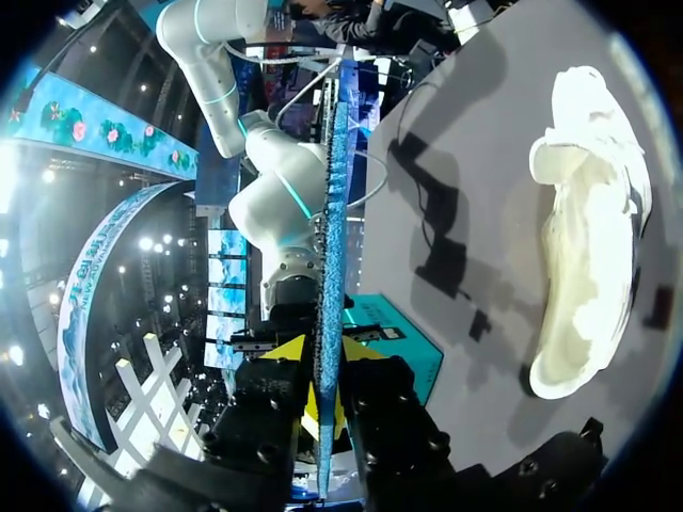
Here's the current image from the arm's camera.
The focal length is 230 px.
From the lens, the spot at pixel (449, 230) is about 382 millimetres away.
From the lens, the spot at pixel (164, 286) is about 4631 millimetres away.
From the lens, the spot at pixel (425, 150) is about 451 millimetres away.
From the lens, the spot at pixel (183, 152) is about 4183 millimetres away.
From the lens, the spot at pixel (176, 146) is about 3885 millimetres away.
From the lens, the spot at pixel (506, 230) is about 244 millimetres away.
